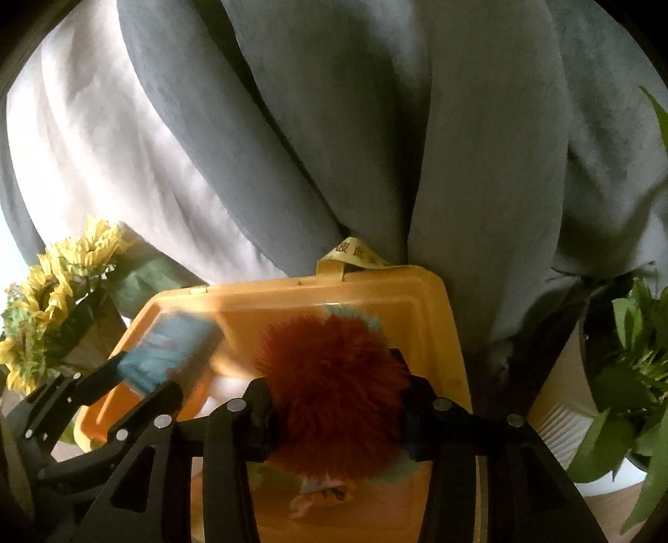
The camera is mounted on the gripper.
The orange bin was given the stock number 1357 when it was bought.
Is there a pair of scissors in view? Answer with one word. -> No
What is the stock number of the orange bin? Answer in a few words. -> Stock number 1357
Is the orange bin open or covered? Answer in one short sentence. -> The orange bin is open.
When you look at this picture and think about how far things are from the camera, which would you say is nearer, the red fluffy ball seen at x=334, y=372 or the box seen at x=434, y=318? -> red fluffy ball
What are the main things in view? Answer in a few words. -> Fluffy ball, orange bin, flowers, plant, grey cloth, ribbon
